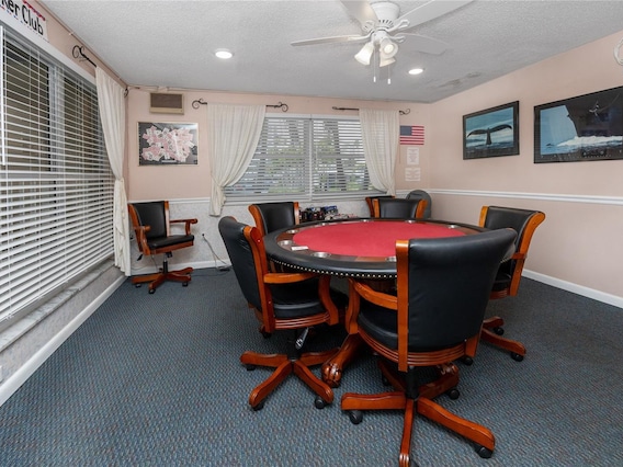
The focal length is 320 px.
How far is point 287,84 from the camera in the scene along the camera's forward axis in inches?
162

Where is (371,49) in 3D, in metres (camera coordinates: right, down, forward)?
(0.44, -1.36, 2.38)

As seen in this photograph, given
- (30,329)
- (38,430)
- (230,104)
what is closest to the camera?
(38,430)

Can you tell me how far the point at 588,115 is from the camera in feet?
9.94

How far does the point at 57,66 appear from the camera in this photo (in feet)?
8.25

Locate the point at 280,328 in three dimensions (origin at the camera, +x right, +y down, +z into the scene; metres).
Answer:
(-0.16, 0.50, 1.69)

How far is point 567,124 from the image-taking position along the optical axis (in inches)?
126

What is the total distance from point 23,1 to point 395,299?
2899 mm

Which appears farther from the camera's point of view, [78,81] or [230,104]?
[230,104]

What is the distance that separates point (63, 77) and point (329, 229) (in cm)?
249

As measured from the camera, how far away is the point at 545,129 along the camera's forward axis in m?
3.43

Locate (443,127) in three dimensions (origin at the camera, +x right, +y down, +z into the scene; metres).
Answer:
(2.06, -1.65, 5.01)

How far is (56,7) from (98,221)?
1791mm

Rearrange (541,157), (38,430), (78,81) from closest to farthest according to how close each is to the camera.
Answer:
1. (38,430)
2. (78,81)
3. (541,157)

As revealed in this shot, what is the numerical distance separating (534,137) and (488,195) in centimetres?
89

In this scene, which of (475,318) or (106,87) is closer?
(475,318)

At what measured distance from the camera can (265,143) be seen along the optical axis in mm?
4606

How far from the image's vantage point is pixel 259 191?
15.3 ft

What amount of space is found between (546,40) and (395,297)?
316 cm

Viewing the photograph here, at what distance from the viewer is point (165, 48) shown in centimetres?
300

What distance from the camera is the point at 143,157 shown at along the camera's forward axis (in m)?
4.18

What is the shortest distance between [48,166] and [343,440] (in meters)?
2.71

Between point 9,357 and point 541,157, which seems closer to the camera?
point 9,357
